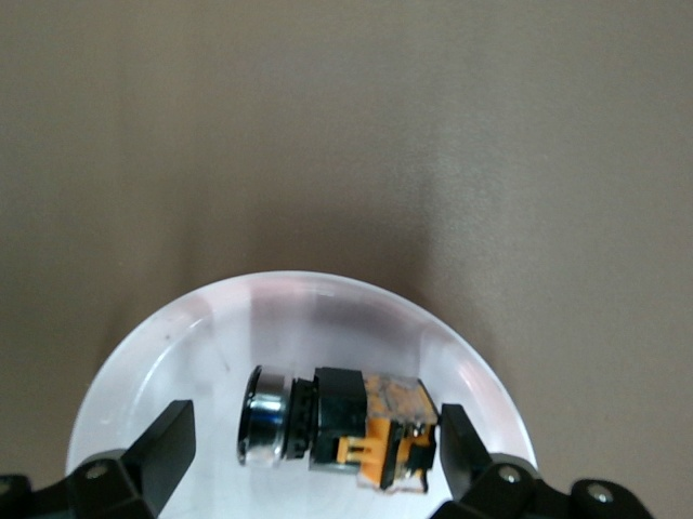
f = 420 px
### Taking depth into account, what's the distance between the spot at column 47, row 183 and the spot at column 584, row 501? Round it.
Approx. 22 cm

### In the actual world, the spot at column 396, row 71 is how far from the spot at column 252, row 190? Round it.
Approx. 8 cm

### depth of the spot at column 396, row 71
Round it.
Approx. 17 cm

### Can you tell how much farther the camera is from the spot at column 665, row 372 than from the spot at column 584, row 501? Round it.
Approx. 7 cm

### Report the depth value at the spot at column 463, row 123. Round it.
Approx. 17 cm

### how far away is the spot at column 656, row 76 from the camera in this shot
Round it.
Approx. 16 cm

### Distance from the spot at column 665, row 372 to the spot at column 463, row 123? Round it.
Approx. 13 cm

